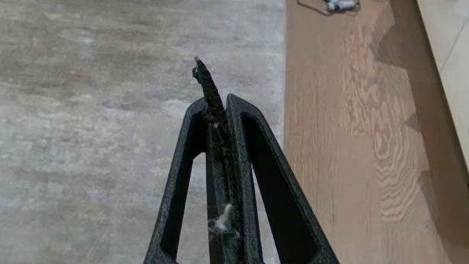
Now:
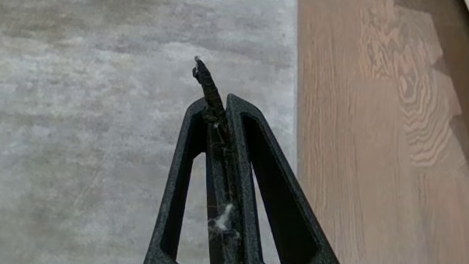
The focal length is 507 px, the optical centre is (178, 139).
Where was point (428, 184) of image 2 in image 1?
[395, 238]
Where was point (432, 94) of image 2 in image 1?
[404, 150]
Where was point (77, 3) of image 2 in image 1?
[85, 59]
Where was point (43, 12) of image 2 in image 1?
[55, 69]
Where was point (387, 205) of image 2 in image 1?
[359, 258]
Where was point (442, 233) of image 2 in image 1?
out of view
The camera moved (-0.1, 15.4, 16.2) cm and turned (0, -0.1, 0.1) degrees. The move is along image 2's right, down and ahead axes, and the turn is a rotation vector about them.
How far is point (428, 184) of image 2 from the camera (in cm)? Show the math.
Match in image 1: (395, 238)
Lens distortion: small
With the camera's turn undone = (395, 238) rotated by (0, 0.1, -0.1) degrees = (396, 238)
Shift in y = 238 - 184 = 54 px
Pixels from centre = 238 - 139 = 99 px
Depth = (focal length * move down - pixels from centre * move ahead) / shift = (507 * 15.4 - 99 * 16.2) / 54 = (7807.8 - 1603.8) / 54 = 6204 / 54 = 114.9 cm
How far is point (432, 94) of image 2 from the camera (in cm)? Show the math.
Match in image 1: (404, 150)
Lens distortion: small
With the camera's turn undone = (404, 150) rotated by (0, 0.1, -0.1) degrees = (405, 150)
Shift in y = 150 - 94 = 56 px
Pixels from centre = 150 - 139 = 11 px
Depth = (focal length * move down - pixels from centre * move ahead) / shift = (507 * 15.4 - 11 * 16.2) / 56 = (7807.8 - 178.2) / 56 = 7629.6 / 56 = 136.2 cm
